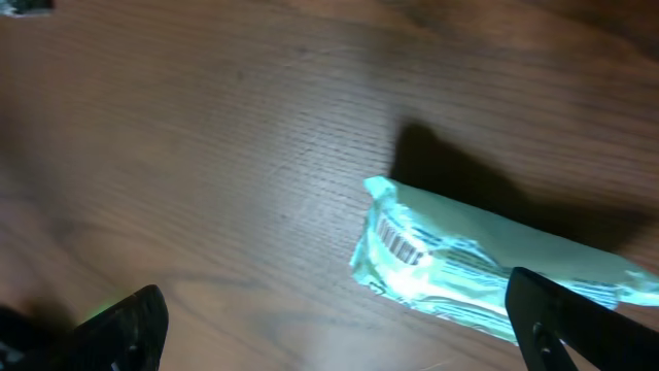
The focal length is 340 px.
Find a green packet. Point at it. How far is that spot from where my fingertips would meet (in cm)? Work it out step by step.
Where the fingertips would meet: pixel (325, 306), depth ≈ 9.5 cm
Green packet: pixel (440, 250), depth ≈ 13.9 cm
Ahead = object depth - fingertip depth = 13.9 - 9.5 = 4.4 cm
Right of the fingertips ≈ 4.7 cm
Down from the fingertips ≈ -0.7 cm
Total distance = √(ahead² + right² + down²) = √(4.4² + 4.7² + (-0.7)²) = 6.5 cm
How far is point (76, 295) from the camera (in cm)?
33.4
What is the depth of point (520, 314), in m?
0.089
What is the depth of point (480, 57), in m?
0.140
